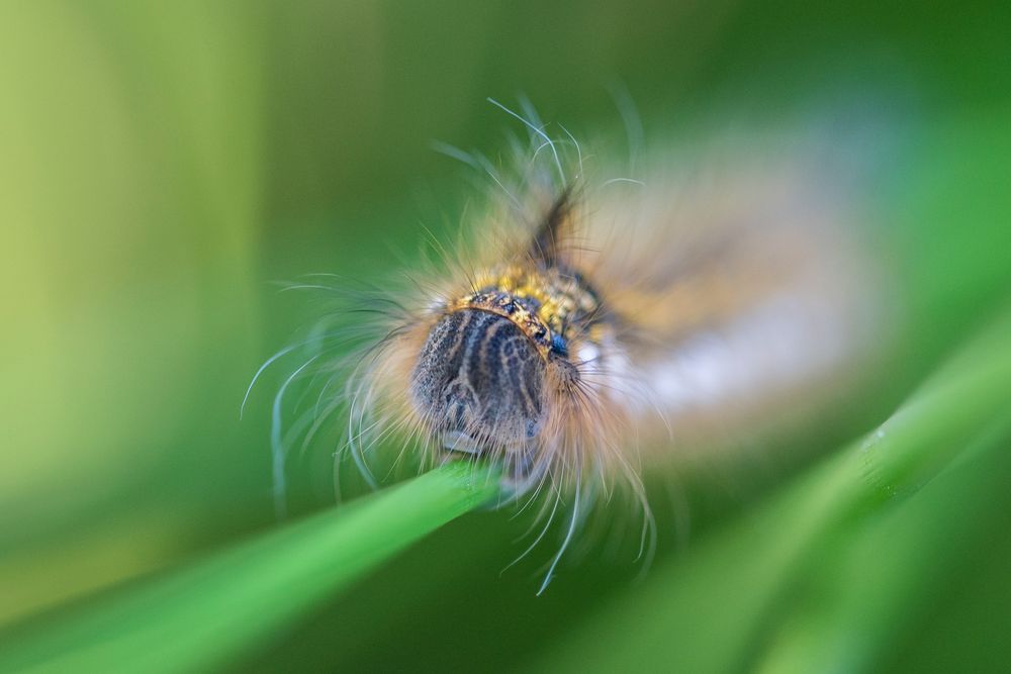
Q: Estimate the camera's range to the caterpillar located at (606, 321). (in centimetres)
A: The depth is 3.7 cm.
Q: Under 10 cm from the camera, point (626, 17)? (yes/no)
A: yes
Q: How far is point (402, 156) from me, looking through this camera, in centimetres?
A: 4.9 cm, roughly.
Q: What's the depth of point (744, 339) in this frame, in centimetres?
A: 4.3 cm from the camera.
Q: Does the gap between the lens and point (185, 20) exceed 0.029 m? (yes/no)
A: yes
